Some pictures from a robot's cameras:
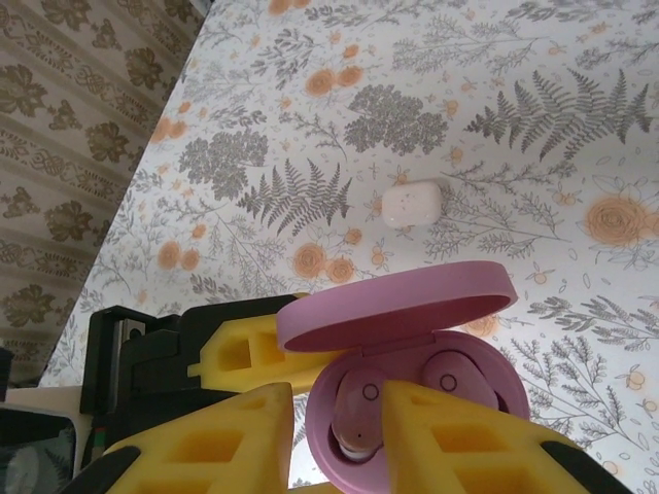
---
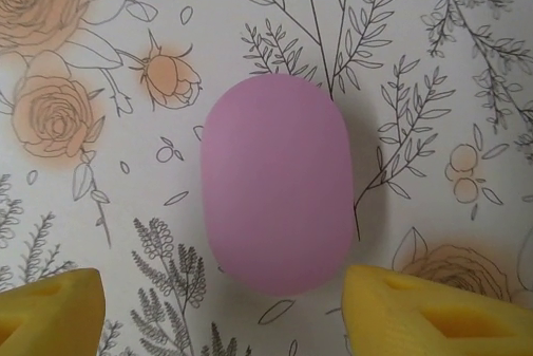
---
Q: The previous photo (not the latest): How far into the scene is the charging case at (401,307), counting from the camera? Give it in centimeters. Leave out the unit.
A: 8.3
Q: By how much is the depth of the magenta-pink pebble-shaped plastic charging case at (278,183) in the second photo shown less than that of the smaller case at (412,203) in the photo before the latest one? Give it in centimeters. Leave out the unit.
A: 28.8
